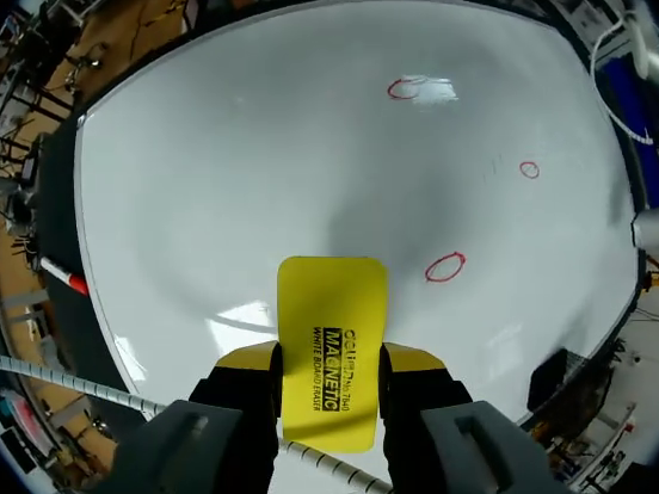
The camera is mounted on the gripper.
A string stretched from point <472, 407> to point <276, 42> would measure 300 mm.
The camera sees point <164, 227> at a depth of 187 mm.
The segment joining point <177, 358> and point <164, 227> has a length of 123 mm.
